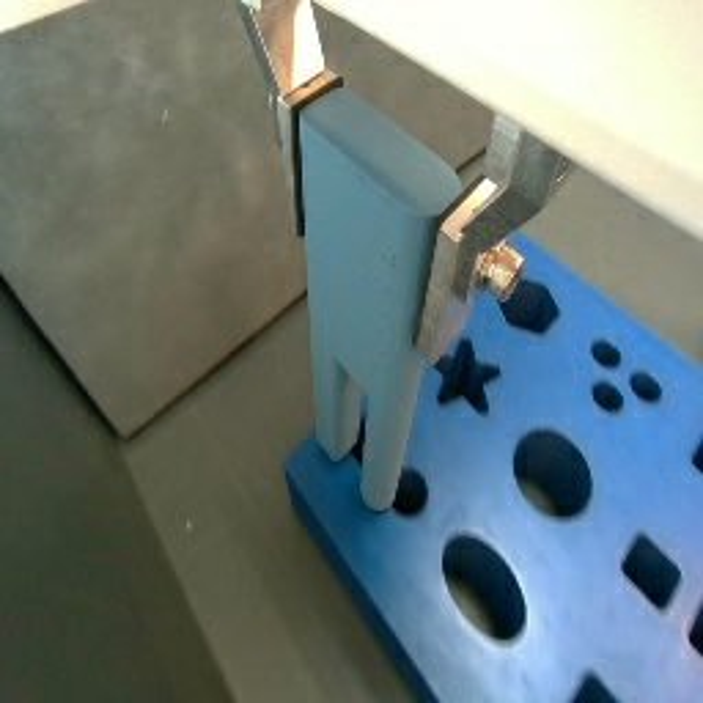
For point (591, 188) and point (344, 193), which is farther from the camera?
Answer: It would be point (591, 188).
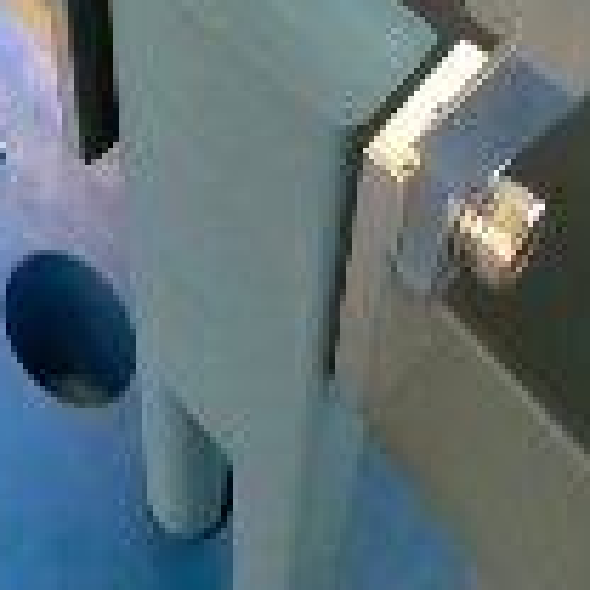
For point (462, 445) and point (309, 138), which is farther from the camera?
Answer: It would be point (462, 445).
